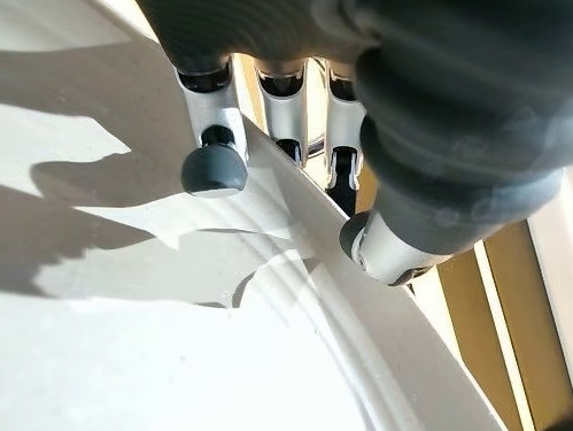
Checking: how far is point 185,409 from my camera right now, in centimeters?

12.5 cm

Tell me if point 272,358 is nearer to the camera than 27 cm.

yes

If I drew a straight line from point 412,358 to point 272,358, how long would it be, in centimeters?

5.1 cm

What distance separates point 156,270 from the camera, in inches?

5.4 in

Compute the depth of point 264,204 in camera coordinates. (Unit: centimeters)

14.8 cm

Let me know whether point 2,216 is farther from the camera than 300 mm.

no

